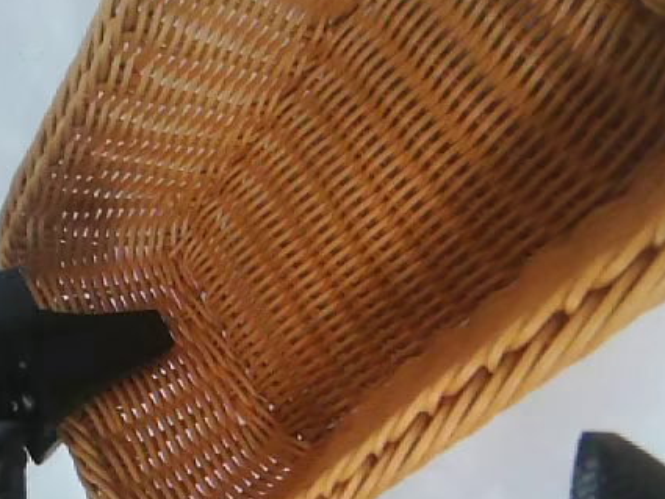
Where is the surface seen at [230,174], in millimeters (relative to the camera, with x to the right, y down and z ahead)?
(-44, -33, 352)

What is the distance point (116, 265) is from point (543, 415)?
0.189 m

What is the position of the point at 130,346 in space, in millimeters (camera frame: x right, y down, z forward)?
(-81, 39, 322)

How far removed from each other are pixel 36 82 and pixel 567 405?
1.198 ft

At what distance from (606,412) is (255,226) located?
0.528 feet

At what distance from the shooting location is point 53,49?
46.1cm

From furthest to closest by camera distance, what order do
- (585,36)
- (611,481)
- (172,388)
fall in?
(172,388), (585,36), (611,481)

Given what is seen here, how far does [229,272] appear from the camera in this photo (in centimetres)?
35.8

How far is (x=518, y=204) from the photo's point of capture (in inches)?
10.47

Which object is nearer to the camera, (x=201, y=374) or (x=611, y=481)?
(x=611, y=481)

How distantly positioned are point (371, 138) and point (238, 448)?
13.7cm

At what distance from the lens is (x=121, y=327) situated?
0.321 metres

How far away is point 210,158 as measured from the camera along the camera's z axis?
342 millimetres

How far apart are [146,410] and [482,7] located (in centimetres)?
20.0

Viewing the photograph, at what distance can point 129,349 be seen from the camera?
321 millimetres

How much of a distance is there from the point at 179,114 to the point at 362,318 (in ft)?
0.351

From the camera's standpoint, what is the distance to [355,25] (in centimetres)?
30.3

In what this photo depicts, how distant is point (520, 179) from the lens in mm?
265

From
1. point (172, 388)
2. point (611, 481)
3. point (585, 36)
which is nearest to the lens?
point (611, 481)

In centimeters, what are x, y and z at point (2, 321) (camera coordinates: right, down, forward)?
(-11.6, 2.5, 28.1)

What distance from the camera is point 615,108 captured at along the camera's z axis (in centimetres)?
24.3

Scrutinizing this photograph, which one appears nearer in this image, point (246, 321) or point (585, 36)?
point (585, 36)
